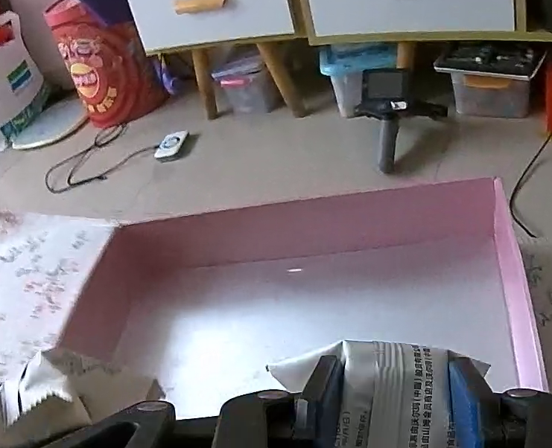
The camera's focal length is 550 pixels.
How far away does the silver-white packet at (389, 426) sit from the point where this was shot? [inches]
4.3in
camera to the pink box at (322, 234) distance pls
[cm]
33.4cm
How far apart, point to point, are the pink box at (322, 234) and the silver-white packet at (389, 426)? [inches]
9.0in
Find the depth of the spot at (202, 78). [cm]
118.8cm
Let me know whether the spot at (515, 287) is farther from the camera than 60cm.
no
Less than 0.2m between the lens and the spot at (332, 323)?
no
